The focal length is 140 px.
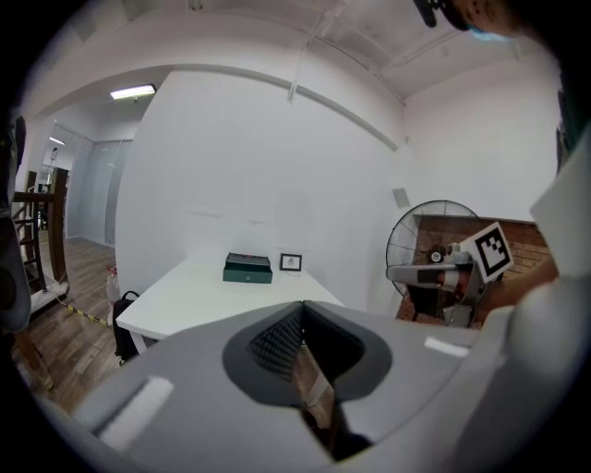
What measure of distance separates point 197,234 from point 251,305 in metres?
0.541

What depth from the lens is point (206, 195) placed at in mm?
694

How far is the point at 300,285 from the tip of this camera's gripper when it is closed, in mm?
628

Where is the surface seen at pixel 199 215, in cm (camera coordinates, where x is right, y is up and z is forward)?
(-55.4, 11.4, 69.2)

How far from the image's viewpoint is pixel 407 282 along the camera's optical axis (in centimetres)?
17.3

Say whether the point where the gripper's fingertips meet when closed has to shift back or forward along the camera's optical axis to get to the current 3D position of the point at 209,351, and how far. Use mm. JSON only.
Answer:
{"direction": "back", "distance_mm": 72}

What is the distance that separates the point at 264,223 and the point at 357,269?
885mm

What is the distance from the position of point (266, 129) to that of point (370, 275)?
1.484 m

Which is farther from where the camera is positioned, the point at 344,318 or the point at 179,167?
the point at 179,167

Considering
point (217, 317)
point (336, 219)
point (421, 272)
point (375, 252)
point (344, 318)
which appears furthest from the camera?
point (375, 252)

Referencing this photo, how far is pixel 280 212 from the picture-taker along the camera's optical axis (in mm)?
861

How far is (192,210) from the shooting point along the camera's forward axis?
2.214 ft

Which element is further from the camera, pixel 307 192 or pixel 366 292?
pixel 366 292

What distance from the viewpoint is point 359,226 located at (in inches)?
43.54

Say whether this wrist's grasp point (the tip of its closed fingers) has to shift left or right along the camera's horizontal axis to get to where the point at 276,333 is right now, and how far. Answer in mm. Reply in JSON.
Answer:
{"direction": "left", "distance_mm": 19}

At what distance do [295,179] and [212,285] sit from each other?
75.8 centimetres

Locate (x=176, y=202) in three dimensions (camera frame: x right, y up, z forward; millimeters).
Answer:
(-679, 187, 635)

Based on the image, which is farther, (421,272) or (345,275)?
(345,275)

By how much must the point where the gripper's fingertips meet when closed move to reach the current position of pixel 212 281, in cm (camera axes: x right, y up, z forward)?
(-38.1, -15.0, 43.9)

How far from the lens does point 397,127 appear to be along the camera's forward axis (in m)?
1.122

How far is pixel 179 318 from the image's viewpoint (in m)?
0.288

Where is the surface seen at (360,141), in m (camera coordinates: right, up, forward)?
(0.558, 0.825, 1.025)

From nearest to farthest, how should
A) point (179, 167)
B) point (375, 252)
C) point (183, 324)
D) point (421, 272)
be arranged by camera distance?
point (421, 272) < point (183, 324) < point (179, 167) < point (375, 252)

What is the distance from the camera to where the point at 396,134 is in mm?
1119

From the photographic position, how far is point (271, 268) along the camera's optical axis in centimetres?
87.7

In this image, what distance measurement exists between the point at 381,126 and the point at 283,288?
165.8 centimetres

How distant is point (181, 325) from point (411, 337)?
464 millimetres
